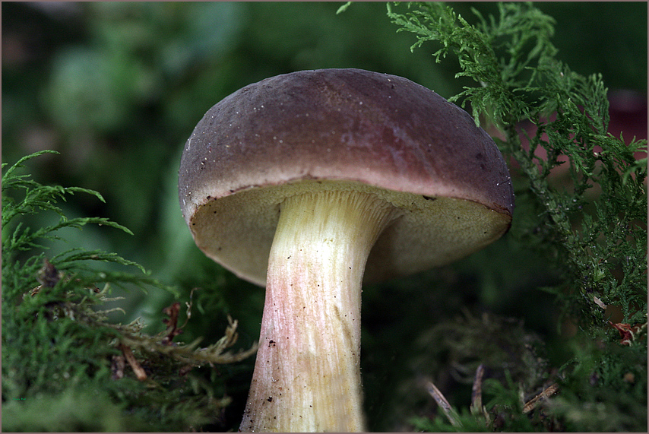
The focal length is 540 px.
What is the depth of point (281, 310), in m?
0.102
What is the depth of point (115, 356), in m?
0.085
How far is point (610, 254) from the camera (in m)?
0.099
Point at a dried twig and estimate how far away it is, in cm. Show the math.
Location: (477, 391)
Edges: (476, 413), (480, 364)
Size in pixels = √((480 − 476)² + (413 − 364)²) = 49 px
Actual size ≈ 1.0 cm
Depth = focal length × actual size ÷ size in pixels = 540 × 1.0 ÷ 49 = 11.0 cm
